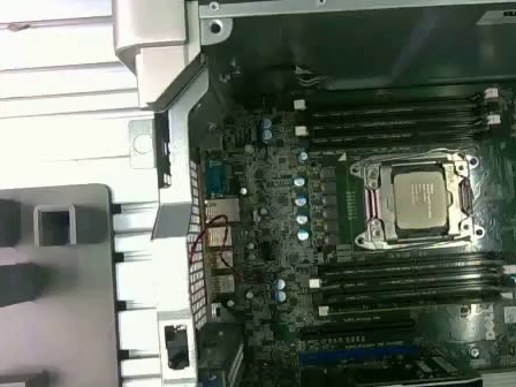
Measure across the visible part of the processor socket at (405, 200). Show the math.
Real size ≈ 8.5 cm
Endpoints: (364, 203), (472, 196)
Apparent size = √((472 − 364)² + (203 − 196)²) = 108 px
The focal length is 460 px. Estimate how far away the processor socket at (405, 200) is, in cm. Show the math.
Distance from the camera = focal length × real size ÷ apparent size = 460 × 8.5 ÷ 108 = 36.2 cm
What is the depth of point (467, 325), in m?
0.36
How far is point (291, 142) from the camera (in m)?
0.36
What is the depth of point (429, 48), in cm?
28.7
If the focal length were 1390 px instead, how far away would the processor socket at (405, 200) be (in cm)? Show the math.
Distance from the camera = focal length × real size ÷ apparent size = 1390 × 8.5 ÷ 108 = 109.4 cm
